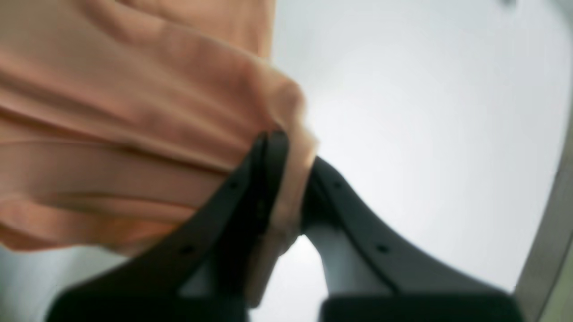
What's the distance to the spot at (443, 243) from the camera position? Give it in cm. Around 36.4 cm
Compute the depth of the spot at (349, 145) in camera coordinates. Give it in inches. Around 12.2 in
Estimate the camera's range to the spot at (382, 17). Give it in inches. Around 12.4 in
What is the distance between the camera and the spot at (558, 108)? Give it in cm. Around 42.5 cm
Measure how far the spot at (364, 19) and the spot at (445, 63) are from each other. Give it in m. Around 0.139 m
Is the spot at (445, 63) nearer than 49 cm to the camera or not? Yep
